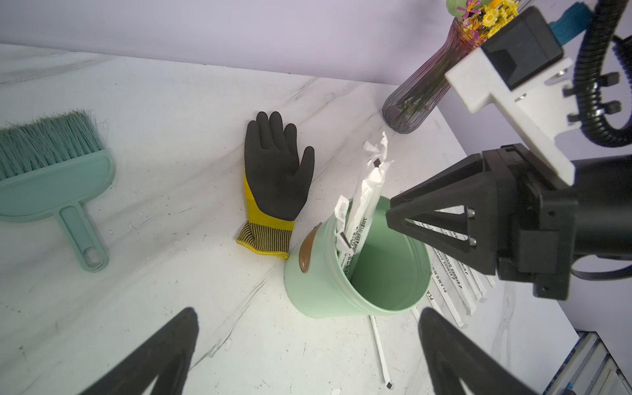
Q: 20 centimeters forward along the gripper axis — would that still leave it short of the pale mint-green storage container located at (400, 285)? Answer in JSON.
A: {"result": false}
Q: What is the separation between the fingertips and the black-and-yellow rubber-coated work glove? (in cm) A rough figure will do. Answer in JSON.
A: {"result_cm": 27}
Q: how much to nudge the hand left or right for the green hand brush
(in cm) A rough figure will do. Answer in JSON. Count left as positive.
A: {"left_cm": 30}
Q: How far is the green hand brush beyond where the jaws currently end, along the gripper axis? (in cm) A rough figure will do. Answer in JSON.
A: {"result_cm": 19}
